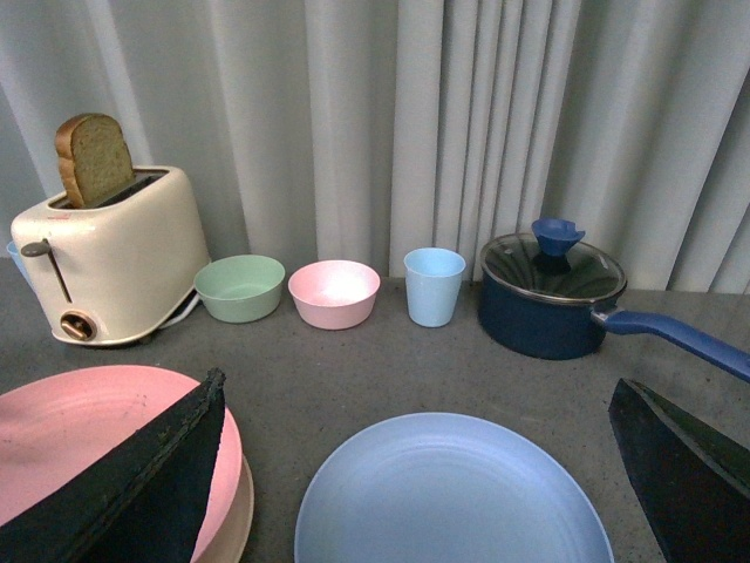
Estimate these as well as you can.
Prompt: Does the pink plate at (x=61, y=421) appear to the right of the jaws? Answer in JSON.
Response: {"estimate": false}

Prompt: Which vertical direction in image space increases the gripper's clearance from the light blue plate at (x=430, y=487)? Answer in JSON.
Response: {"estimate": "up"}

Prompt: Which horizontal direction in the frame leads the light blue plate at (x=430, y=487) to the pink plate at (x=61, y=421)? Answer in JSON.
Response: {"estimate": "left"}

